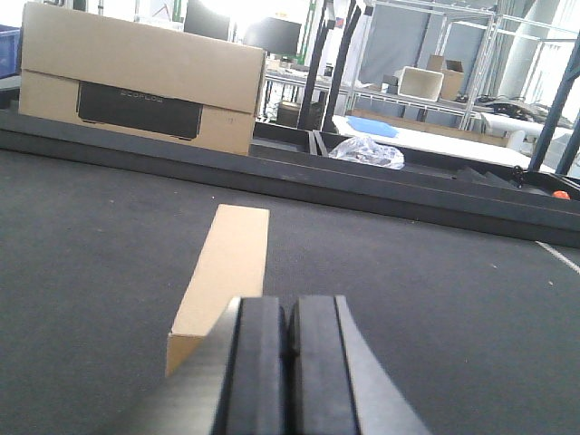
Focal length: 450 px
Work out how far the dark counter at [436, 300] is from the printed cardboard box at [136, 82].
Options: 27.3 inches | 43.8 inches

27.3 inches

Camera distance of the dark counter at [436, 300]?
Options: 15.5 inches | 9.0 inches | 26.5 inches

26.5 inches

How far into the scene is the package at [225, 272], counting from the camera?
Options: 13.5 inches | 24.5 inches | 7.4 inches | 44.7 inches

13.5 inches

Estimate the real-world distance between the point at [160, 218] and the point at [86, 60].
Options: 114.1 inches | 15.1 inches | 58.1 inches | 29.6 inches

15.1 inches

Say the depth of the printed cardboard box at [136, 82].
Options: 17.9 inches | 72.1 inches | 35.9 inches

35.9 inches

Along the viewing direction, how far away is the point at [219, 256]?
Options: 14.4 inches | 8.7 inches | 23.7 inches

14.4 inches

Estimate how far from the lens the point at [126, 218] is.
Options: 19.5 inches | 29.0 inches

29.0 inches

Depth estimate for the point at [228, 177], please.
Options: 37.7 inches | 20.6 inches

37.7 inches

